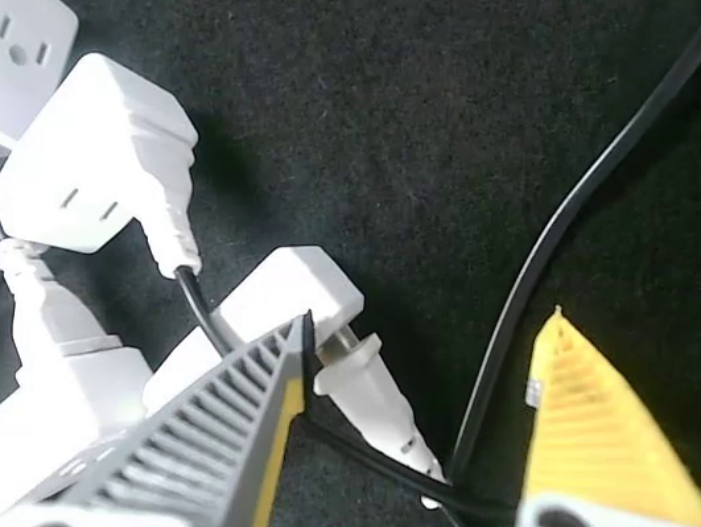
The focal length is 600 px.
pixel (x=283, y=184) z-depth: 15.9 cm
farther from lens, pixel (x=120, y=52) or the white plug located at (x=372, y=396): pixel (x=120, y=52)
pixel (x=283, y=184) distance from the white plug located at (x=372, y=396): 6.1 cm
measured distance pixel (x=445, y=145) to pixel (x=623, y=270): 5.0 cm
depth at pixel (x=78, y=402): 13.4 cm
